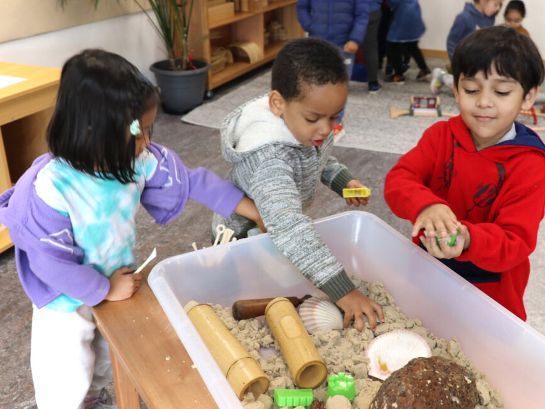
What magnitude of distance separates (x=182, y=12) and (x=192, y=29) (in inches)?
10.6

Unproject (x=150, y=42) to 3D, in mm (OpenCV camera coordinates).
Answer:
(-747, -994, 3314)

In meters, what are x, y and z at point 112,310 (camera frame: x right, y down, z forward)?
(-0.24, 0.16, 0.82)

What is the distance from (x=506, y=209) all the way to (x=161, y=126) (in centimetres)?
240

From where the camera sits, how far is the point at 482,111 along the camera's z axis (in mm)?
854

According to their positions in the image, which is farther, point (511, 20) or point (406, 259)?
point (511, 20)

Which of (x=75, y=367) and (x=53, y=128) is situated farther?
(x=75, y=367)

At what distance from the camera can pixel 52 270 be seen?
0.80 metres

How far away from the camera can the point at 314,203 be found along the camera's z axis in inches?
86.7

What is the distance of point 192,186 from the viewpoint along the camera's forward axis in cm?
98

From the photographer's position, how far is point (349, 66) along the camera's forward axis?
9.67 ft

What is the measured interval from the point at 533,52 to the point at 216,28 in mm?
3337

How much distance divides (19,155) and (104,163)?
1.47m

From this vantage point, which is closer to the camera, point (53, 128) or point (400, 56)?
point (53, 128)

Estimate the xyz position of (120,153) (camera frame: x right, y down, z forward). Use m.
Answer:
(-0.21, -0.07, 0.77)

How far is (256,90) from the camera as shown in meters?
3.56

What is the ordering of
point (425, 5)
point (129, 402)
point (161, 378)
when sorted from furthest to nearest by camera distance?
point (425, 5) > point (129, 402) > point (161, 378)

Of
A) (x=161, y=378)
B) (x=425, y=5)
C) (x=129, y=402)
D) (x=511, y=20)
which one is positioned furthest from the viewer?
(x=425, y=5)

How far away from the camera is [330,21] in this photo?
2912 millimetres

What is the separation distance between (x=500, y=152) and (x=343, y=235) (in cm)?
32

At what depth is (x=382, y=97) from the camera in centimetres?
357

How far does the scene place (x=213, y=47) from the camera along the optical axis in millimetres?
3826

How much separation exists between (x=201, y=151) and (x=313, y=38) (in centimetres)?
172
